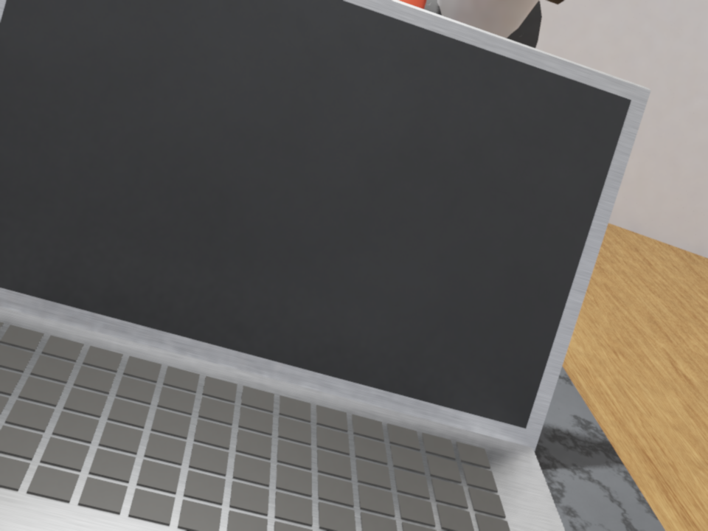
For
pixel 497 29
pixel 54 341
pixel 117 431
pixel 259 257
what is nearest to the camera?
pixel 117 431

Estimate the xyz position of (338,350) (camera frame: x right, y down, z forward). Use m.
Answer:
(-0.008, 0.044, 0.473)

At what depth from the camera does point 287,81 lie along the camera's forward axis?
0.454 meters

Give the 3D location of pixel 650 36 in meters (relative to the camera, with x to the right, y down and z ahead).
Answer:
(1.252, -0.969, 3.871)

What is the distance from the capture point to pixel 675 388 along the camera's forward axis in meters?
2.675

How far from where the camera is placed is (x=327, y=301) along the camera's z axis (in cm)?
46.9

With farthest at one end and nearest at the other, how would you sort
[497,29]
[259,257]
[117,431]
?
[497,29] → [259,257] → [117,431]

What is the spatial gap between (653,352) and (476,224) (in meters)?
2.575

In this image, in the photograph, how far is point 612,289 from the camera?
130.56 inches

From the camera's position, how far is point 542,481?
0.468 metres

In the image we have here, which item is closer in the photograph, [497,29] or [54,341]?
[54,341]

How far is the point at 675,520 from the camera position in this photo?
199.7 cm

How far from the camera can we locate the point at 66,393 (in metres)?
0.401

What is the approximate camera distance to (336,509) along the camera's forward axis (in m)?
0.389

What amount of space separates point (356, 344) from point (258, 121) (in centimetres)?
12.4

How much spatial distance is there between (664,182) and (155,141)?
395.1cm

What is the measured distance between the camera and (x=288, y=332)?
468 mm

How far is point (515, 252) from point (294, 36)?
0.521 ft

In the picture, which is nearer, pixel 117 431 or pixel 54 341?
pixel 117 431

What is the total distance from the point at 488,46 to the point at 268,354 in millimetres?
194

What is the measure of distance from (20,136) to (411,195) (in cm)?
19.4

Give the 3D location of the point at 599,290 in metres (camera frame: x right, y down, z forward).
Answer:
(0.876, 0.088, 3.260)
